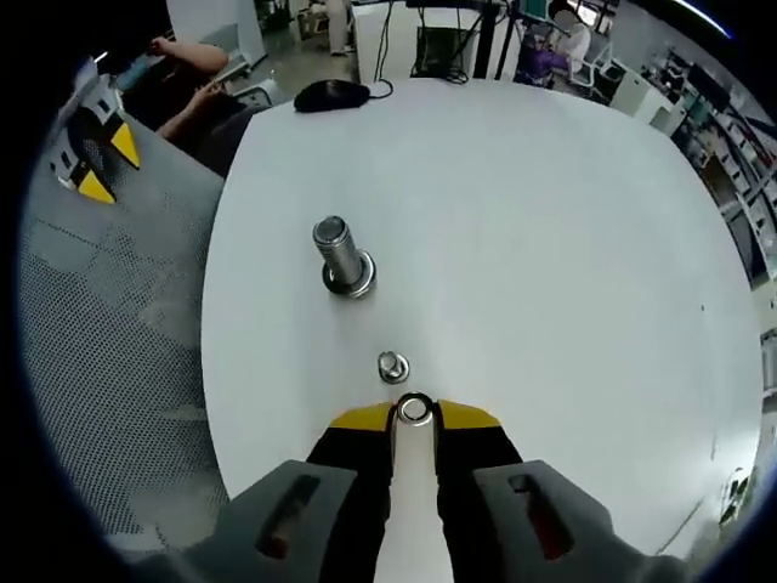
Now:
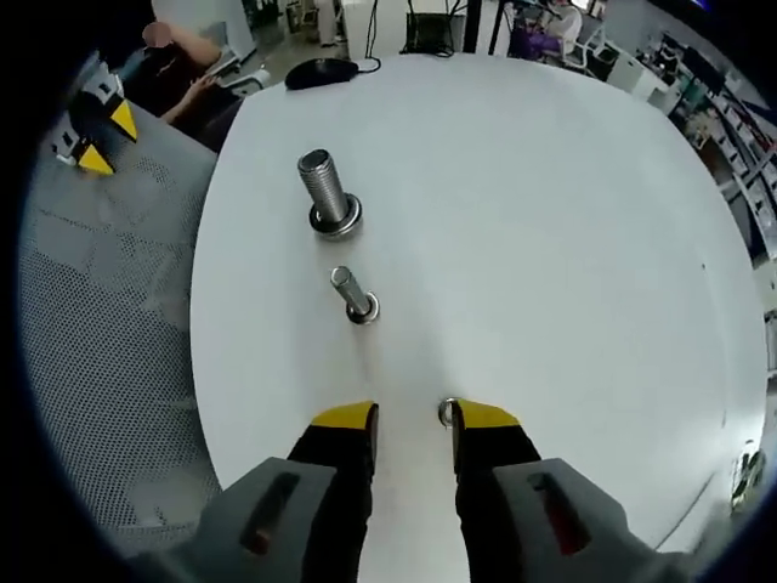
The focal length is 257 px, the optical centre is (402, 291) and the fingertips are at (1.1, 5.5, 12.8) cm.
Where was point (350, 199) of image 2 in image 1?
[363, 257]
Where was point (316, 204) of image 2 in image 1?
[329, 264]
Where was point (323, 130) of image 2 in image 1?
[332, 158]
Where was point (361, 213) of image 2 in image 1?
[373, 272]
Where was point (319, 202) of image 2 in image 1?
[333, 263]
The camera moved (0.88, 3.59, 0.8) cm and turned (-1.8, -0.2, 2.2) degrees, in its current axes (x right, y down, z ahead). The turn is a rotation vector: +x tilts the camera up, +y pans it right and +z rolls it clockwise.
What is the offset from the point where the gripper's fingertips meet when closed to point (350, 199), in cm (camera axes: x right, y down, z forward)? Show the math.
Match in image 1: (363, 257)
Lens distortion: too large to triangulate
Estimated depth ≈ 16.8 cm
Right of the camera ≈ -3.7 cm
Down from the camera ≈ -6.4 cm
From the fingertips = (right, down, depth) − fingertips = (-3.7, -6.4, 16.8) − (1.1, 5.5, 12.8) = (-4.8, -11.9, 4.0) cm
Would the fingertips close on that exact spot? no
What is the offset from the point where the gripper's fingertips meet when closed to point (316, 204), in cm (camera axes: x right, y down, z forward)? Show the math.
Match in image 1: (329, 264)
Lens distortion: too large to triangulate
Estimated depth ≈ 14.8 cm
Right of the camera ≈ -5.4 cm
Down from the camera ≈ -5.4 cm
From the fingertips = (right, down, depth) − fingertips = (-5.4, -5.4, 14.8) − (1.1, 5.5, 12.8) = (-6.5, -10.9, 2.0) cm
Would the fingertips close on that exact spot? no
